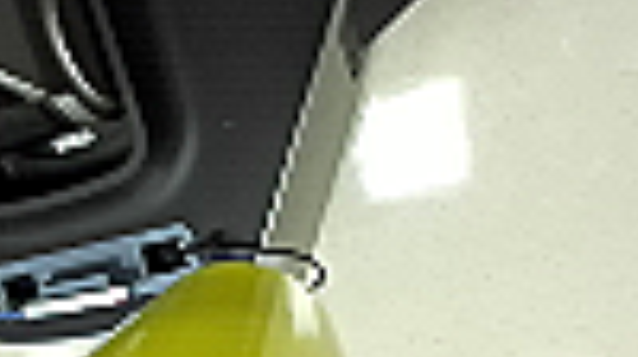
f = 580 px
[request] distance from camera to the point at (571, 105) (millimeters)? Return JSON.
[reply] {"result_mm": 711}
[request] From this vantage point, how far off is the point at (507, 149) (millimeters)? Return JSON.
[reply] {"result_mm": 732}
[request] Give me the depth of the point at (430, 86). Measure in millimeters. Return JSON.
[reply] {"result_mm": 726}
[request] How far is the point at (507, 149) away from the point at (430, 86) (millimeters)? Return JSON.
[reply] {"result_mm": 121}
